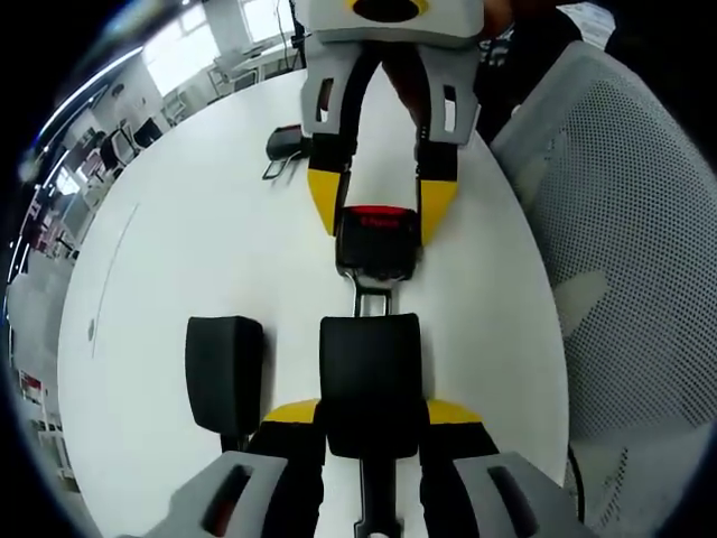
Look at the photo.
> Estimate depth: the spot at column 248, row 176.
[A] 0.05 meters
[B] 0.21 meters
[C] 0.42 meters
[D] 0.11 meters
[B]
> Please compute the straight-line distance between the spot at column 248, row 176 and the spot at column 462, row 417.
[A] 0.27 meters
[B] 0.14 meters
[A]
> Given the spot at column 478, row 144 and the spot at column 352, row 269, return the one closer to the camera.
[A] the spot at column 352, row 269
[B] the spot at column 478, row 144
[A]
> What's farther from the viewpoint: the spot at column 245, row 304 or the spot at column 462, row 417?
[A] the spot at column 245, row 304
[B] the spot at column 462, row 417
[A]
